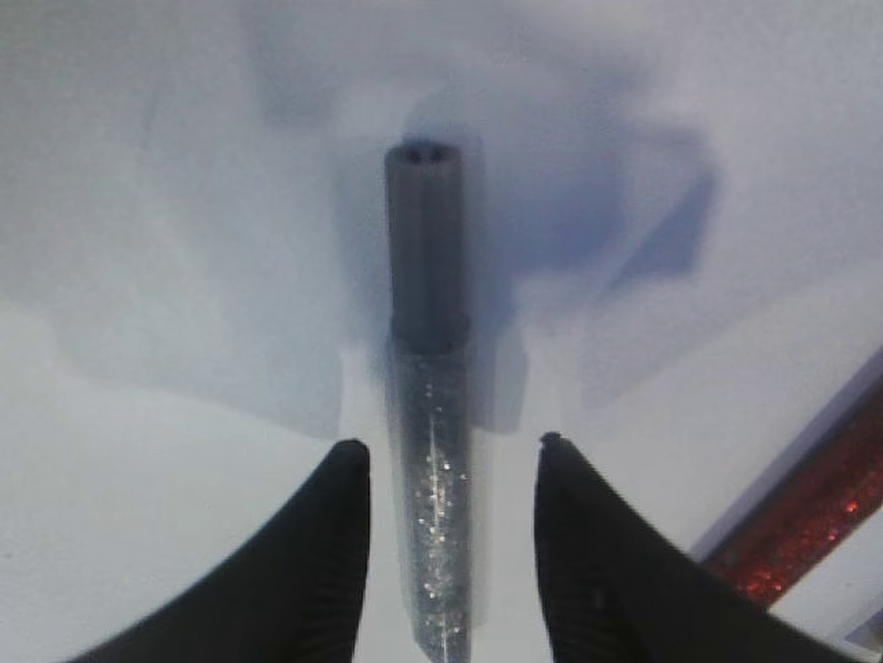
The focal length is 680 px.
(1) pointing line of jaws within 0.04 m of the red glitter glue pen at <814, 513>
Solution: no
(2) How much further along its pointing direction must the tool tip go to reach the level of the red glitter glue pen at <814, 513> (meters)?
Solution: 0.02
